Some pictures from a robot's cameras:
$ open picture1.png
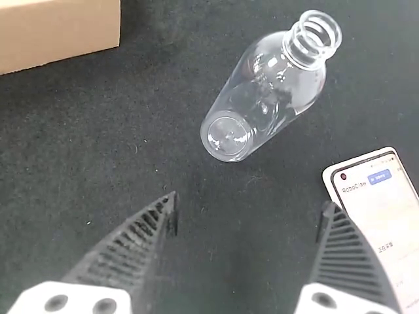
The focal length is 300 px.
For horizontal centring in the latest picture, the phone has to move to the left.
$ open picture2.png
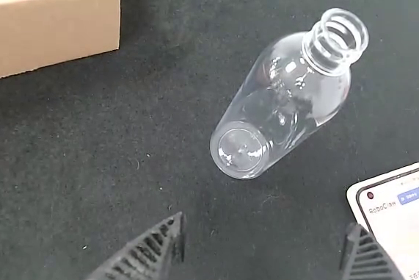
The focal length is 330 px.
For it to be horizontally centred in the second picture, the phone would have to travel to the left.
